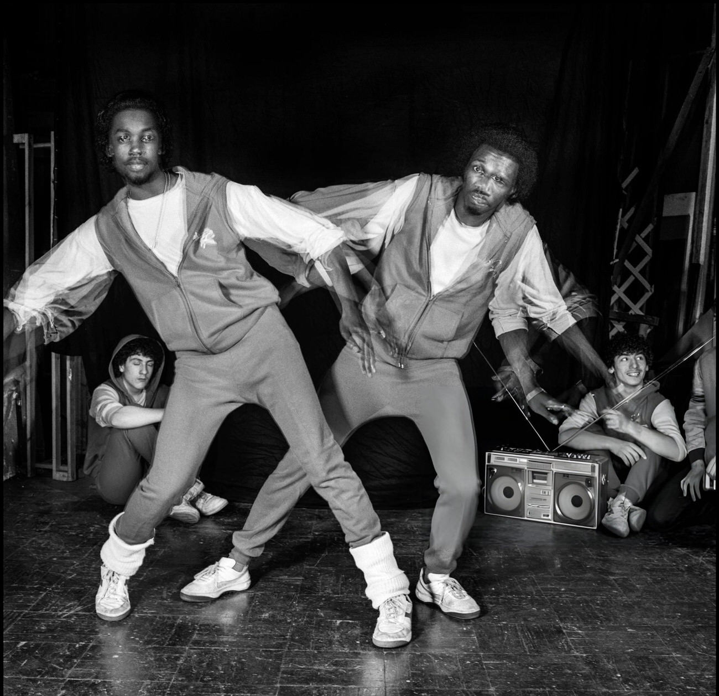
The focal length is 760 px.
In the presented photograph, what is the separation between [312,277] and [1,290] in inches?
44.1

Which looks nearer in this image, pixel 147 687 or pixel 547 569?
pixel 147 687

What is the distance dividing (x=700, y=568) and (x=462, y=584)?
3.62ft

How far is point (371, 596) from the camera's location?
2.62 metres

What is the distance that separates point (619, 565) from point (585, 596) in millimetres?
461

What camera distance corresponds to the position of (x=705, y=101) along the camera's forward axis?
4.56 meters

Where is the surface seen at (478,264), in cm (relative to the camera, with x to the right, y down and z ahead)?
(43, -30, 277)

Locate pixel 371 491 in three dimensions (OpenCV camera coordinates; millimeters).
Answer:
(72, 826, 4371)

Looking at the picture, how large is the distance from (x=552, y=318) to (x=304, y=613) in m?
1.44

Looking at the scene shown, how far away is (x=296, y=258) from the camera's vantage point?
9.50ft

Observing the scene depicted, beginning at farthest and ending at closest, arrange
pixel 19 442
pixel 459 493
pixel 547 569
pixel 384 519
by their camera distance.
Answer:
pixel 19 442, pixel 384 519, pixel 547 569, pixel 459 493

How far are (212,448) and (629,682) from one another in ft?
9.12

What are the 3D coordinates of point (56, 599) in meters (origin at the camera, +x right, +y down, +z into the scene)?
(-1.15, 0.95, 2.88)

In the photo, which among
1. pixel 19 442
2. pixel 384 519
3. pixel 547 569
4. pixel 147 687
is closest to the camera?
pixel 147 687

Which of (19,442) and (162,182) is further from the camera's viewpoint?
(19,442)

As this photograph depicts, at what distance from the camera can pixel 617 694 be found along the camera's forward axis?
2.24m

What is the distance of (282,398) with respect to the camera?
2588 mm

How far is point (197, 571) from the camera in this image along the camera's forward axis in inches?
127

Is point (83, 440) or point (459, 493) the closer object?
point (459, 493)

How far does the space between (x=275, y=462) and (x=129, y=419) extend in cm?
95

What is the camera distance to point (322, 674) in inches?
92.1

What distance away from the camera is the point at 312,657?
2451 millimetres

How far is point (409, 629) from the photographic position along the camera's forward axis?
2.57m
